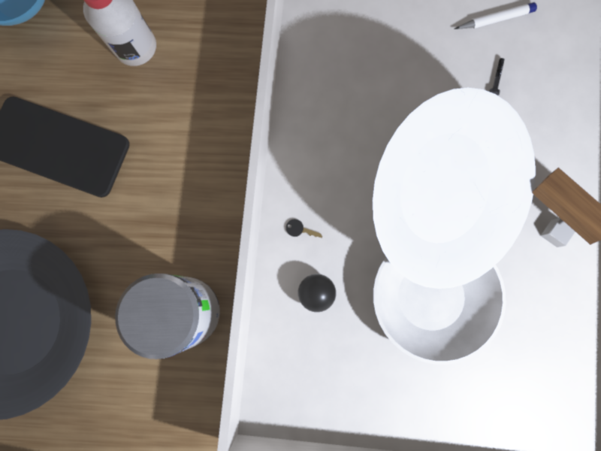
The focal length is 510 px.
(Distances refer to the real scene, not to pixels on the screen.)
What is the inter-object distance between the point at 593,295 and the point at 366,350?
0.248m

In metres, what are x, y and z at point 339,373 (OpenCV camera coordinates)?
(0.041, 0.155, 0.536)

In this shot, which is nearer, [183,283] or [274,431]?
[183,283]

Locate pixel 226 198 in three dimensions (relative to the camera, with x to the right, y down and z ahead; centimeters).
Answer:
(-8.2, -3.0, 56.7)

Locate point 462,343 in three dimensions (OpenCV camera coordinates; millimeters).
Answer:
(164, 120, 515)

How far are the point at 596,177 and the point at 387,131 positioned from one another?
23.3 centimetres

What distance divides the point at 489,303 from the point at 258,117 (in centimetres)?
29.9

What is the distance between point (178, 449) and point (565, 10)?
25.52 inches

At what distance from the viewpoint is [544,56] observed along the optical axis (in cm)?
57.8

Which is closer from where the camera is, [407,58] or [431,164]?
[431,164]

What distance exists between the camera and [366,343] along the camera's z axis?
539mm

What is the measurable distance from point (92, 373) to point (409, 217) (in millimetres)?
370

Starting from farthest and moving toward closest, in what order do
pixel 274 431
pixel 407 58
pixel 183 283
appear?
pixel 407 58
pixel 274 431
pixel 183 283

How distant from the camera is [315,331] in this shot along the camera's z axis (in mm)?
542

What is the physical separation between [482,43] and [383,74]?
0.120 m

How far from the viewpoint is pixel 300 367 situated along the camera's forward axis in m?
0.537

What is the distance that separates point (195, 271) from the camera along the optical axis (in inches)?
21.91

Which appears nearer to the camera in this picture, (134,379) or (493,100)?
(493,100)

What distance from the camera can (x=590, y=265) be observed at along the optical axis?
0.545 metres

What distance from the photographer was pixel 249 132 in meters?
0.576

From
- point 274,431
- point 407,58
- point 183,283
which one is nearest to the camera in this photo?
point 183,283

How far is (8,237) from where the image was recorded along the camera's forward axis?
0.545m

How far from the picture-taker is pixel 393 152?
0.436m
